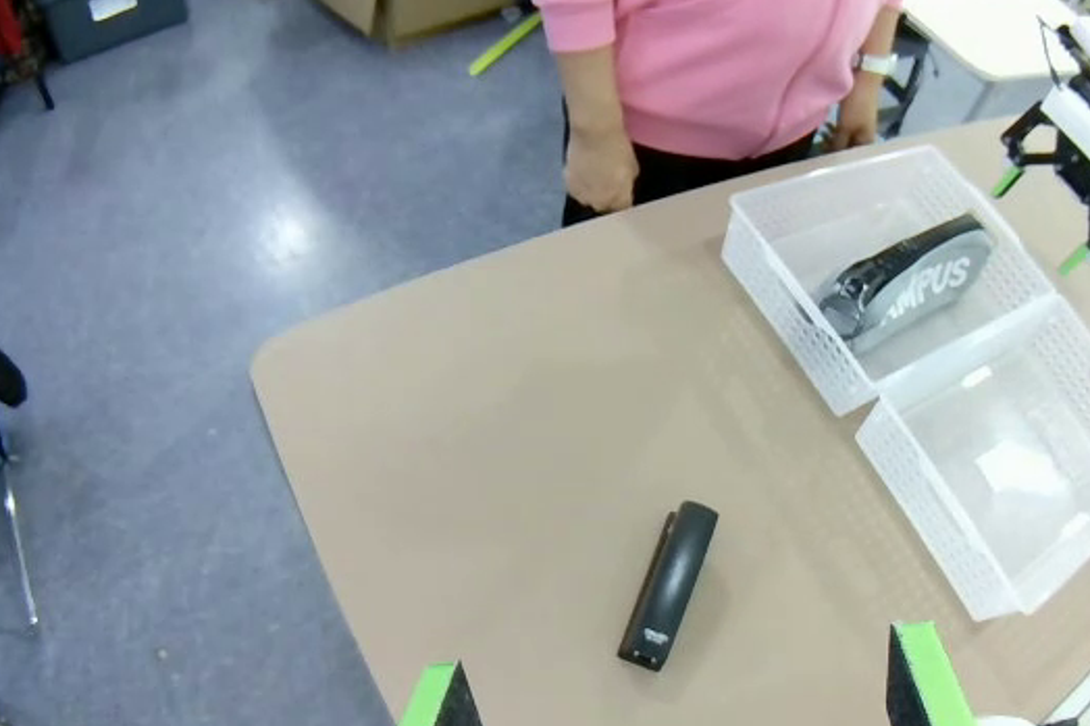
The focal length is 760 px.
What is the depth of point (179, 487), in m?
1.390
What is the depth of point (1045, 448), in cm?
67.5
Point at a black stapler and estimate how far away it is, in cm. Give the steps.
Location: (666, 581)
Opposite edges: (639, 664), (698, 504)
Size in the image = √((698 − 639)² + (664 − 504)²) = 171 px
Real size ≈ 11.8 cm
Distance = focal length × real size / size in the image = 760 × 11.8 / 171 = 52.4 cm
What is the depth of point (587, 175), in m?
0.828
